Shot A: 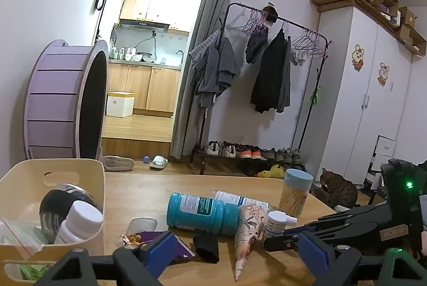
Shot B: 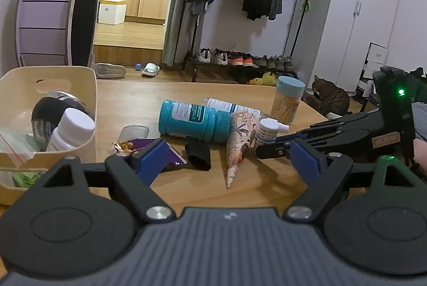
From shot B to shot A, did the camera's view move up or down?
Up
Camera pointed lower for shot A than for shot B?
No
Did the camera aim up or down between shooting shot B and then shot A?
Up
